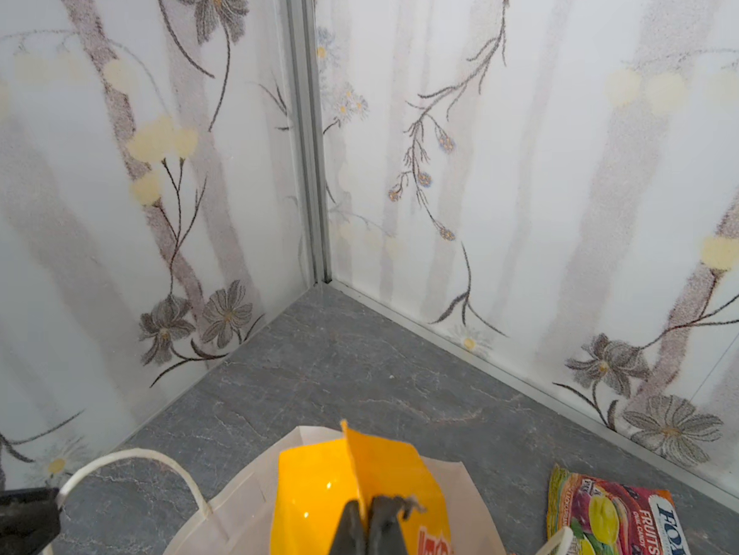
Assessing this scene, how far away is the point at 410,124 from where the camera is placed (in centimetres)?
58.0

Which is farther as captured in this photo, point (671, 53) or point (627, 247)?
point (627, 247)

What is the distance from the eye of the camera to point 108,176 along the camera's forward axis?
1.536ft

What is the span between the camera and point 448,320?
70.7 centimetres

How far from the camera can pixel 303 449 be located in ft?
0.362

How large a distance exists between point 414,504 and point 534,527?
488 mm

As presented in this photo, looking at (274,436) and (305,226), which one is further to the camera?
(305,226)

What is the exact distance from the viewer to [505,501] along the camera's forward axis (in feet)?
1.707

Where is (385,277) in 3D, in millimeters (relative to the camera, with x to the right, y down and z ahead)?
(28, 0, 748)

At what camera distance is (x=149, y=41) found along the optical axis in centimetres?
45.6

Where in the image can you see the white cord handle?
(140, 453)

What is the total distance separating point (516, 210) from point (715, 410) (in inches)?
12.85

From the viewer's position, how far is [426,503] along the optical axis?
0.108m

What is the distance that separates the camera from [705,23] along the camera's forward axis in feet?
1.220

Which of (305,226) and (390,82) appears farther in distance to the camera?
(305,226)

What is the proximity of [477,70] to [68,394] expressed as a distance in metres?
0.603

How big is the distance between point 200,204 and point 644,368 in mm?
614

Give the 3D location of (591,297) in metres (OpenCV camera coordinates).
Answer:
(0.281, 0.024, 0.547)
